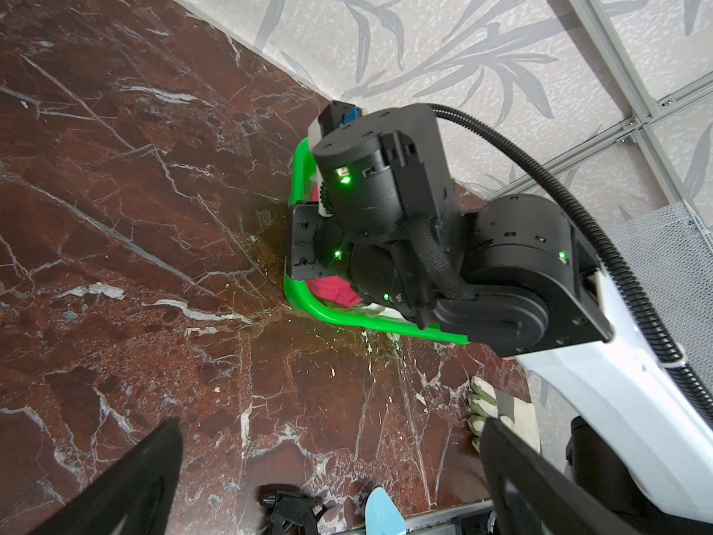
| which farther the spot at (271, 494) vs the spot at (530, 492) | The spot at (271, 494). |
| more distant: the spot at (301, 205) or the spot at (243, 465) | The spot at (243, 465). |
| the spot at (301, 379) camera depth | 0.407 m. |
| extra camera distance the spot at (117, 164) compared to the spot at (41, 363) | 0.090 m. |
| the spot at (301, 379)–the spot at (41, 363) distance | 0.271 m. |
